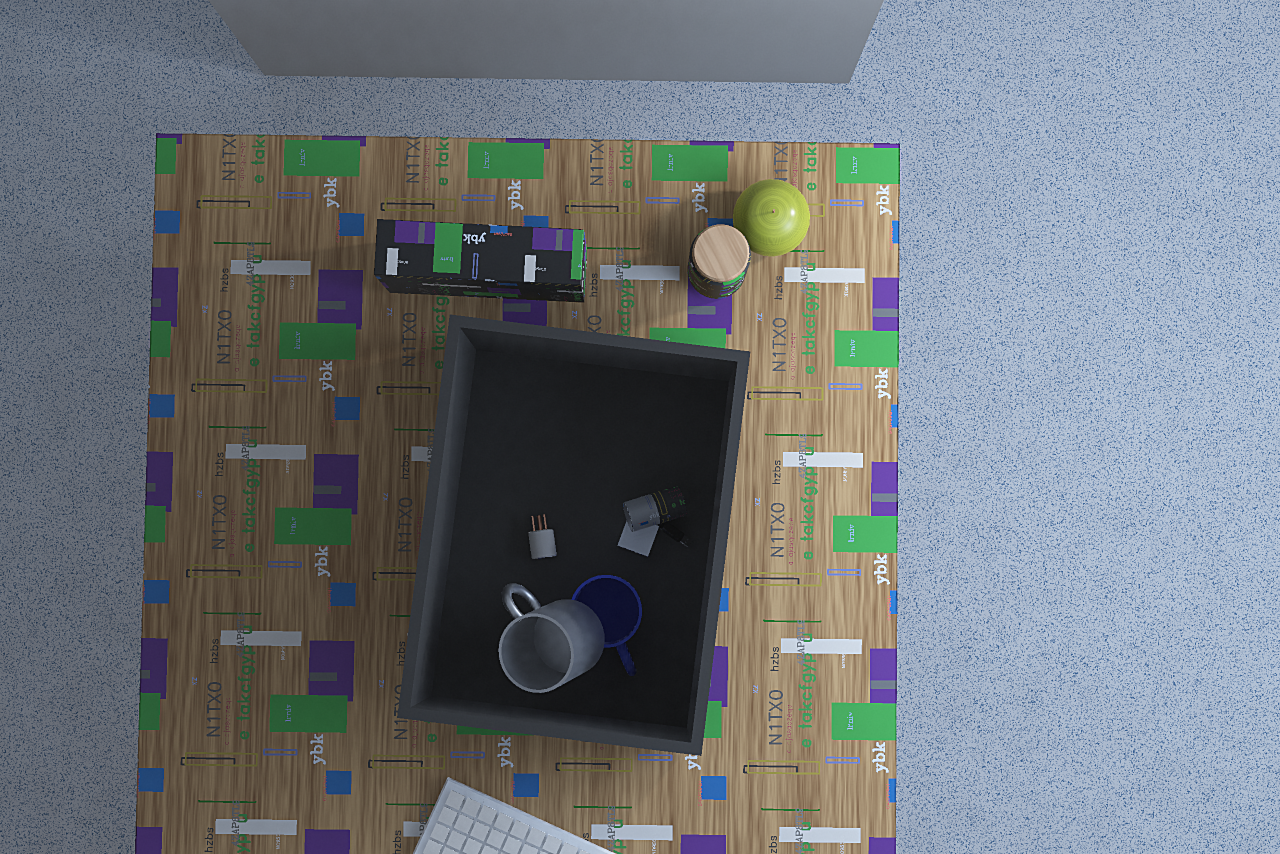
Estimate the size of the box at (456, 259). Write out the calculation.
Actual size ≈ 21.6 cm
Endpoints: (375, 255), (585, 266)
Size in pixels = √((585 - 375)² + (266 - 255)²) = 210 px
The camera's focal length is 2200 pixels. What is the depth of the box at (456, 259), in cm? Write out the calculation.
Distance from the camera = focal length × actual size / size in pixels = 2200 × 21.6 / 210 = 226.3 cm
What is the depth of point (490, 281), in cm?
226.5
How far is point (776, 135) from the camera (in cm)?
314.6
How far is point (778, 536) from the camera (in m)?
2.383
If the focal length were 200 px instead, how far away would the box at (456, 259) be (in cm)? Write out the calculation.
Distance from the camera = focal length × actual size / size in pixels = 200 × 21.6 / 210 = 20.6 cm
